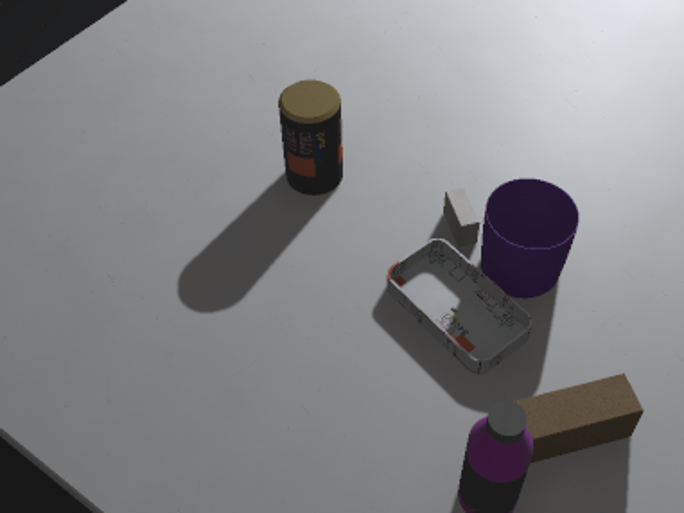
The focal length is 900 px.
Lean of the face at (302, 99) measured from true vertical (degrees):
90
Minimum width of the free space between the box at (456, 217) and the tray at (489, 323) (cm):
1.8
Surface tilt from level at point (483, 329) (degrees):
0
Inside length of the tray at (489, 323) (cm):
14.0
